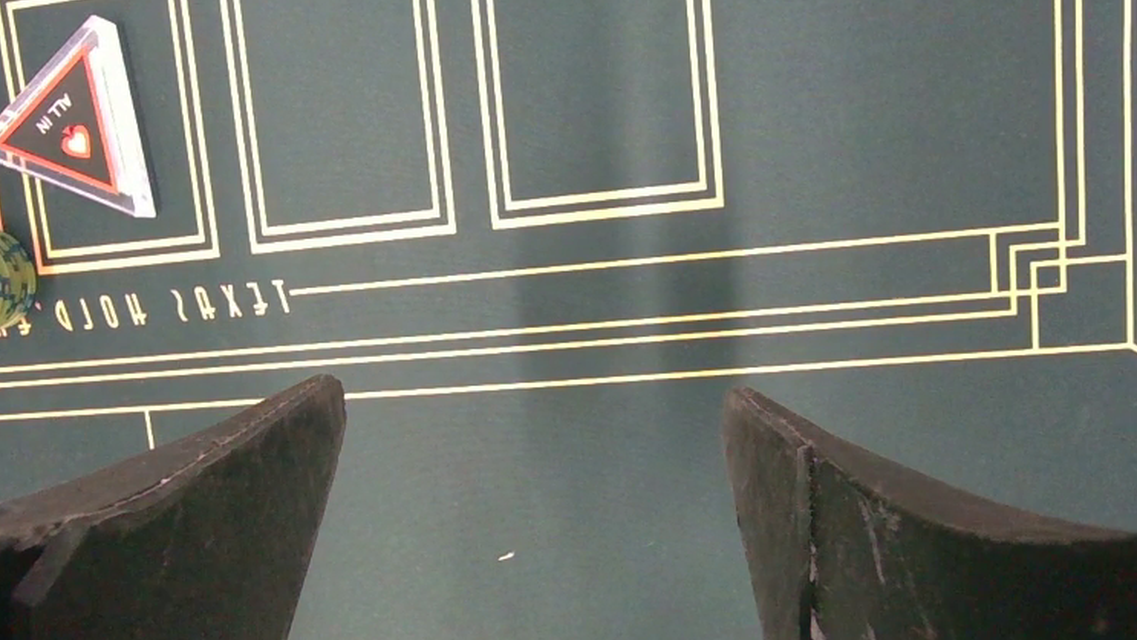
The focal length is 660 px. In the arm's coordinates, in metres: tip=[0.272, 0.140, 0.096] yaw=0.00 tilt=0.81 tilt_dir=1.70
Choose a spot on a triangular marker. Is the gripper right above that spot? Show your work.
Triangular marker: pixel (63, 135)
Spot straight below the gripper: (570, 349)
Gap right in the picture: about -0.184 m
Gap up in the picture: about 0.077 m
Picture right, in the arm's axes = (cos(yaw), sin(yaw)) = (cos(0.00), sin(0.00)) = (1.000, 0.000)
Picture up, in the arm's axes = (-sin(yaw), cos(yaw)) = (0.000, 1.000)
Move = gap right * picture right + gap up * picture up = -0.184 * (1.000, 0.000) + 0.077 * (0.000, 1.000) = (-0.184, 0.077) m
Target = tip + move = (0.272, 0.140) + (-0.184, 0.077) = (0.088, 0.217) m
Distance to move = sqrt((-0.184)^2 + 0.077^2) = 0.199 m
Lined up (within 0.02 m)? 0.199 >= 0.02, so no
